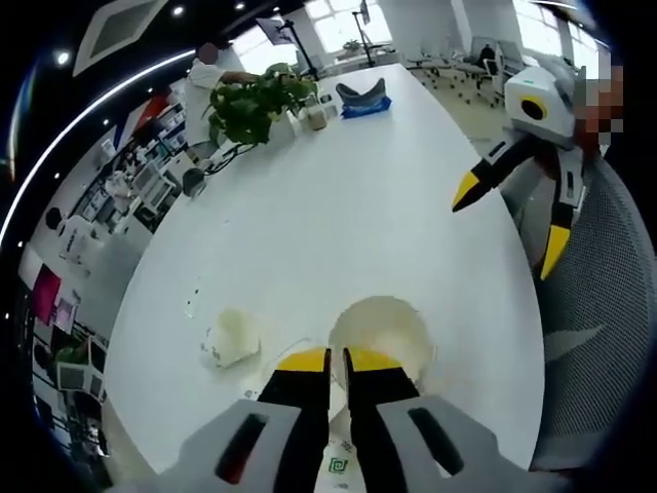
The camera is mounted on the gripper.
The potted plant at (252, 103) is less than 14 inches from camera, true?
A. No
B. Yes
A. No
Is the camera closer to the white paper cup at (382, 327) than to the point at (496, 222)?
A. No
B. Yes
B. Yes
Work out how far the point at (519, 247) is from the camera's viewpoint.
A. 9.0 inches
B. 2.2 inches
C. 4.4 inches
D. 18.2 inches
A. 9.0 inches
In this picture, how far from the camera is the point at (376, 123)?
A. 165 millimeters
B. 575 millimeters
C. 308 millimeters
B. 575 millimeters
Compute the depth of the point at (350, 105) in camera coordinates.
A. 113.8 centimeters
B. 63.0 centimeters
B. 63.0 centimeters
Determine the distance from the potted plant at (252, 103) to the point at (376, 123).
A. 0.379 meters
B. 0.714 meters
A. 0.379 meters
